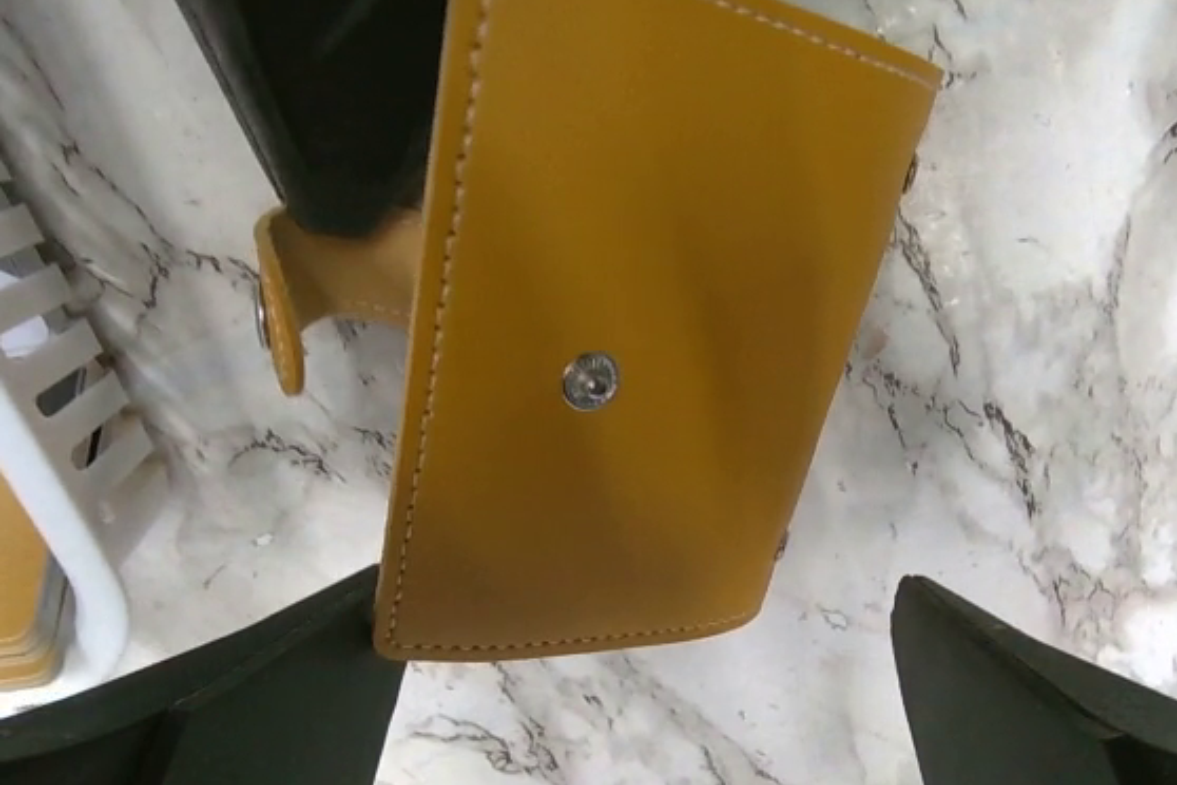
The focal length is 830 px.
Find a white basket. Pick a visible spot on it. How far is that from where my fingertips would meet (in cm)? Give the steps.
Where the fingertips would meet: pixel (645, 599), depth ≈ 14.9 cm
White basket: pixel (91, 511), depth ≈ 12.2 cm
Forward = object depth - fingertip depth = 12.2 - 14.9 = -2.7 cm
Right of the fingertips ≈ -8.1 cm
Down from the fingertips ≈ -1.6 cm
Straight-line distance = √(forward² + right² + down²) = √((-2.7)² + (-8.1)² + (-1.6)²) = 8.7 cm
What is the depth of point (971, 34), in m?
0.14
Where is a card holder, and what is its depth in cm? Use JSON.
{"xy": [671, 159], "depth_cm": 10.5}
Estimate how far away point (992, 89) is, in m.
0.14
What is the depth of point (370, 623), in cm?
12.8
